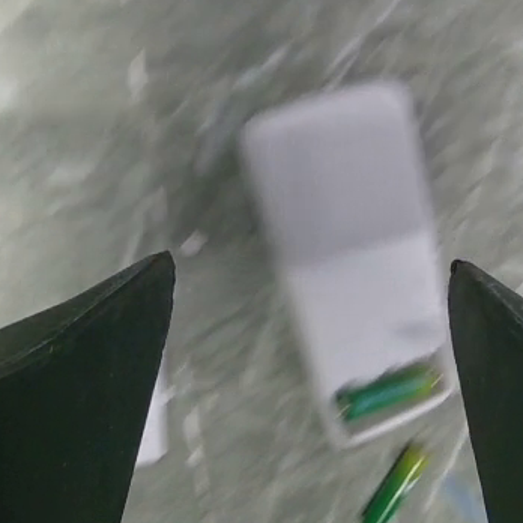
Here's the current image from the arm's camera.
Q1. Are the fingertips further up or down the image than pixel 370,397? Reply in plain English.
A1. In the image, the fingertips appear further up.

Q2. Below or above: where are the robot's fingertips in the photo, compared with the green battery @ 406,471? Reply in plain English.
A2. In the photo, the robot's fingertips are above the green battery @ 406,471.

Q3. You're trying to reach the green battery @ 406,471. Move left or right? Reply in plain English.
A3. The lateral correction needed for the green battery @ 406,471 is to the right.

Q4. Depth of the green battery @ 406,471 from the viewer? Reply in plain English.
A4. The camera is separated from the green battery @ 406,471 by 25.1 cm.

